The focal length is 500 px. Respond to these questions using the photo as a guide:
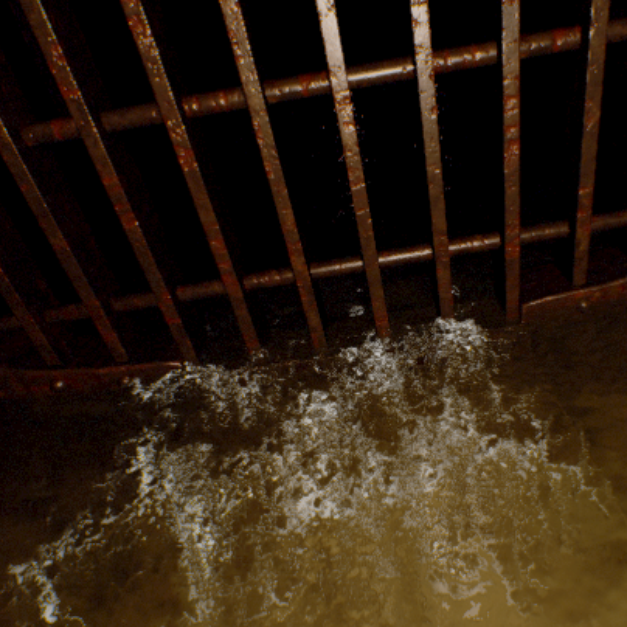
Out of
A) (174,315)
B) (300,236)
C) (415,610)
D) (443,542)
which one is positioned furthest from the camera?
(174,315)

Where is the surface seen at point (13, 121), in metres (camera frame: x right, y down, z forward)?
(-1.05, -0.67, 1.98)

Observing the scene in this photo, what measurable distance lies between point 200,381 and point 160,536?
73cm

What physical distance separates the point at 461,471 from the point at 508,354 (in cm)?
73

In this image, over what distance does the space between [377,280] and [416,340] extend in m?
0.35

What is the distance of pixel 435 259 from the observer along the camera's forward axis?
6.82ft

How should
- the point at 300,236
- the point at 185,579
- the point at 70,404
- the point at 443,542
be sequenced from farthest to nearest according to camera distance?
the point at 70,404 → the point at 300,236 → the point at 185,579 → the point at 443,542

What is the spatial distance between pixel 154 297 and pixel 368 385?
104cm

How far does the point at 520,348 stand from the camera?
2.23 m

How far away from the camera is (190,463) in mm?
2156

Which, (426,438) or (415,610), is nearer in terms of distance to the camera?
(415,610)

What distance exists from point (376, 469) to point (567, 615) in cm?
80

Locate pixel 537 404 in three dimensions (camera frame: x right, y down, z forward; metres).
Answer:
(0.94, 0.38, 1.94)

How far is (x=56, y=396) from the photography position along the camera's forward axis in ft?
8.14

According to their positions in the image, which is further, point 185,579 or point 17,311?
point 17,311

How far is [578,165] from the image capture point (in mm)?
1867

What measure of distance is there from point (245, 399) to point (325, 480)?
71 cm

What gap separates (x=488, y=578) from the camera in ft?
4.56

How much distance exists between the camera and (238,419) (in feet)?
7.64

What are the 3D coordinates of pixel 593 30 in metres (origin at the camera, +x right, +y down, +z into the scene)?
(0.96, -0.96, 1.63)

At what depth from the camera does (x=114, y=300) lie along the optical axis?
236cm

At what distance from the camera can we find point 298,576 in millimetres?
1568
